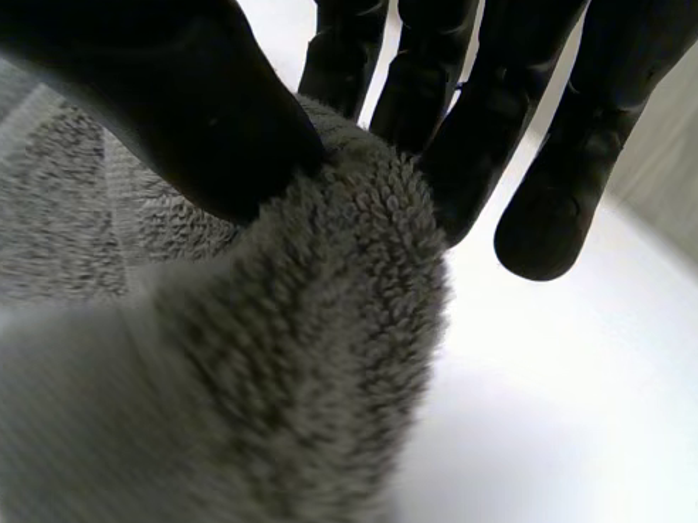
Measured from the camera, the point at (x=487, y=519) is 26.7 centimeters away.
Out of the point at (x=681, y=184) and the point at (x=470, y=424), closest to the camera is the point at (x=470, y=424).
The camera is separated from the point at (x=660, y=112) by 59.2 centimeters.
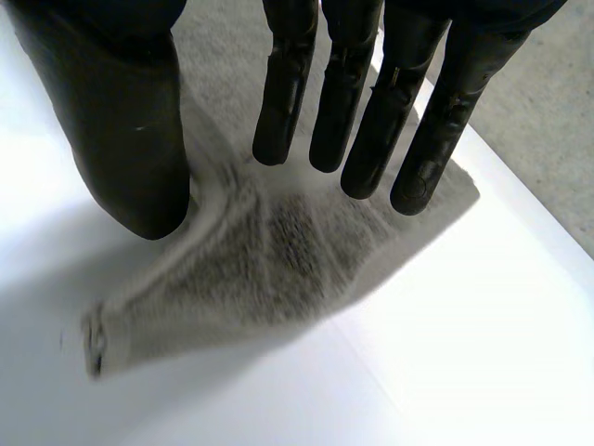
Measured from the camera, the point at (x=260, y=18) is 29.3 centimeters away.
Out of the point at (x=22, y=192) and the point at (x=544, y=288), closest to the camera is the point at (x=22, y=192).
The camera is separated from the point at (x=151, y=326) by 13.1 centimeters.
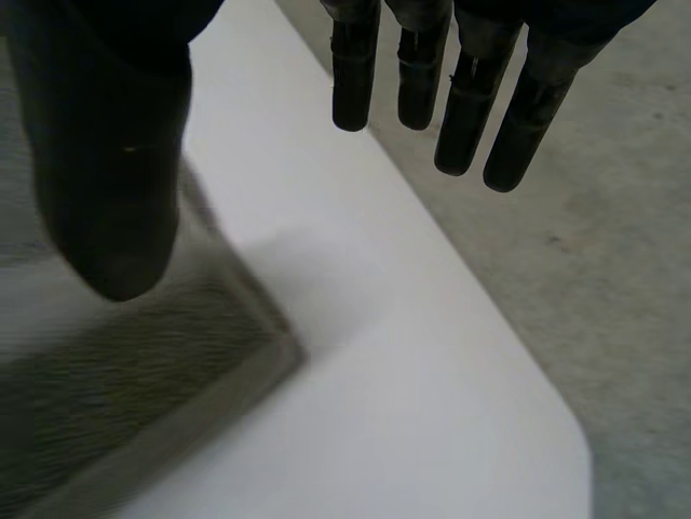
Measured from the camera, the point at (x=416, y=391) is 32.9 centimeters away.
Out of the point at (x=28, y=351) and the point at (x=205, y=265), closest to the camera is the point at (x=28, y=351).
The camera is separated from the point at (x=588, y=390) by 53.0 centimeters.
